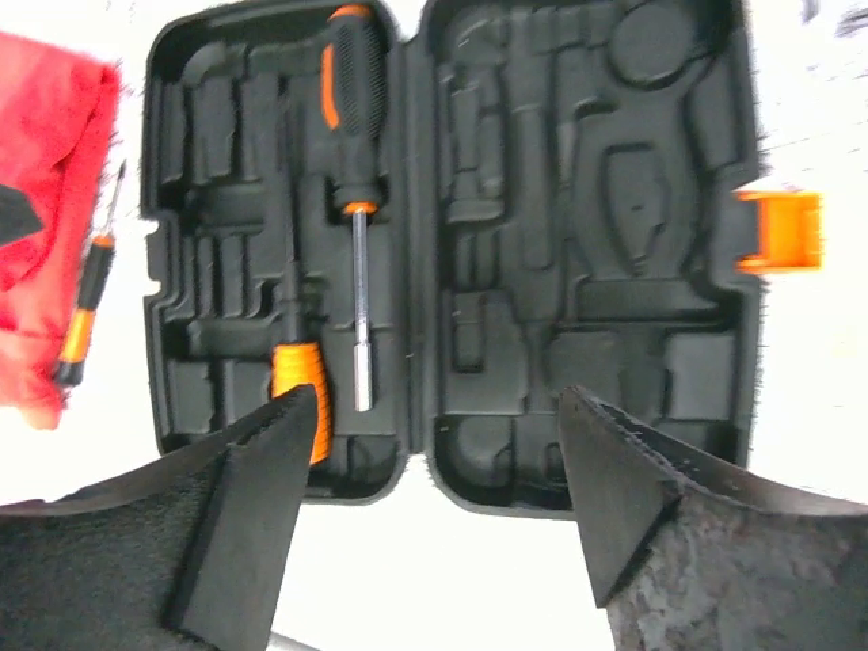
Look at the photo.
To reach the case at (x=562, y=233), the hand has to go right.
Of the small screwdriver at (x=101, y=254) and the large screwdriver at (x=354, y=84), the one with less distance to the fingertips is the large screwdriver.
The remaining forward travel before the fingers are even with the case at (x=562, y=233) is 12 centimetres.
